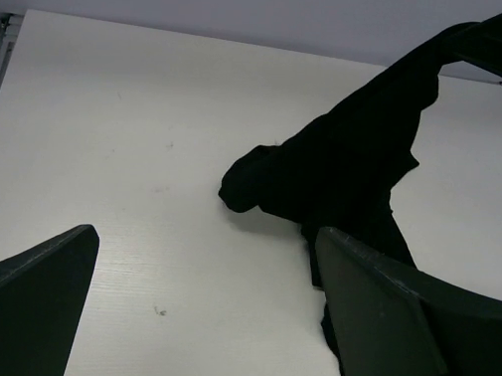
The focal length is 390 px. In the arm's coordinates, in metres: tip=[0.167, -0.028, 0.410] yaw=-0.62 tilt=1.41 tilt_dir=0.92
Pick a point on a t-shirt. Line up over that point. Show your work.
T-shirt: pixel (346, 167)
Where the gripper would land: (150, 358)
Gap right in the image ≈ 0.202 m
Gap up in the image ≈ 0.195 m
Image right, in the arm's axes = (cos(yaw), sin(yaw)) = (cos(-0.62), sin(-0.62)) = (0.814, -0.581)
Image up, in the arm's axes = (-sin(yaw), cos(yaw)) = (0.581, 0.814)
Move = gap right × image right + gap up × image up = 0.202 × (0.814, -0.581) + 0.195 × (0.581, 0.814) = (0.278, 0.041) m
Target = tip + move = (0.167, -0.028) + (0.278, 0.041) = (0.445, 0.013) m
Distance to move = √(0.278² + 0.041²) = 0.281 m
Lined up to begin with (within 0.02 m)? 0.281 ≥ 0.02, so no
